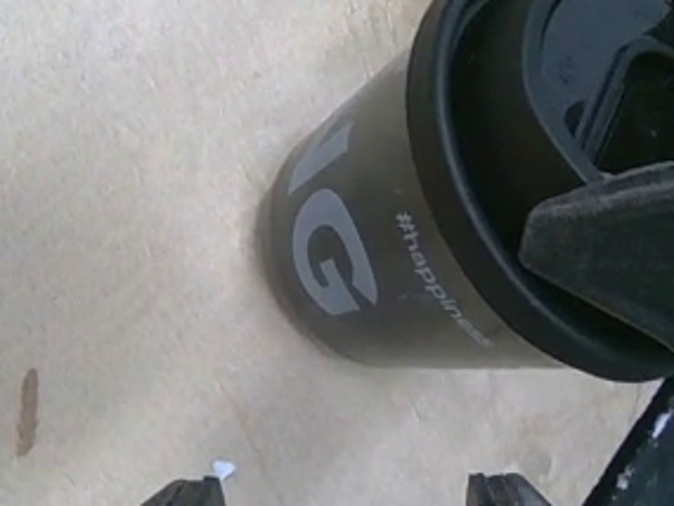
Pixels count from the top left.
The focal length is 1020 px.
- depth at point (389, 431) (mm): 278
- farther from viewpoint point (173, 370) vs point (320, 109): point (320, 109)
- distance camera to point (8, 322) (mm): 224
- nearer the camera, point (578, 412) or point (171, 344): point (171, 344)
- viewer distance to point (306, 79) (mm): 283
